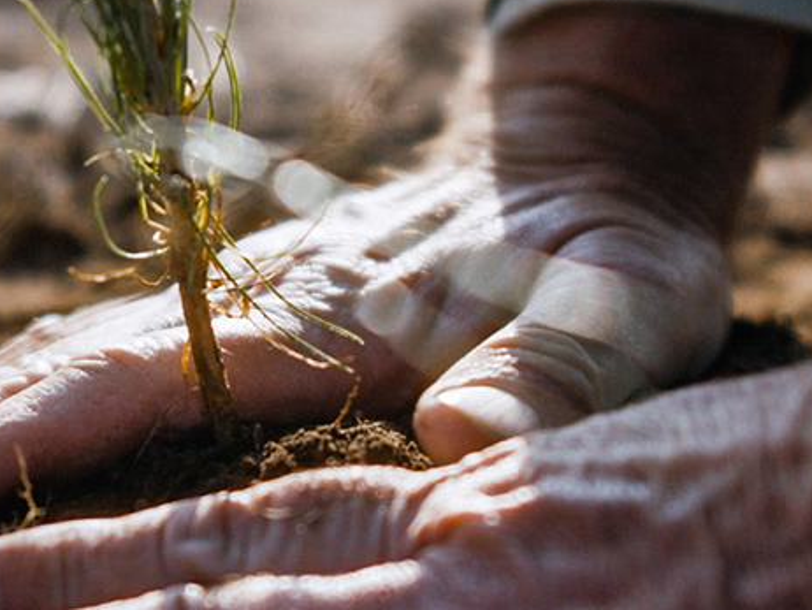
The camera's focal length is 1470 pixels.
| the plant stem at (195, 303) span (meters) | 0.055 |
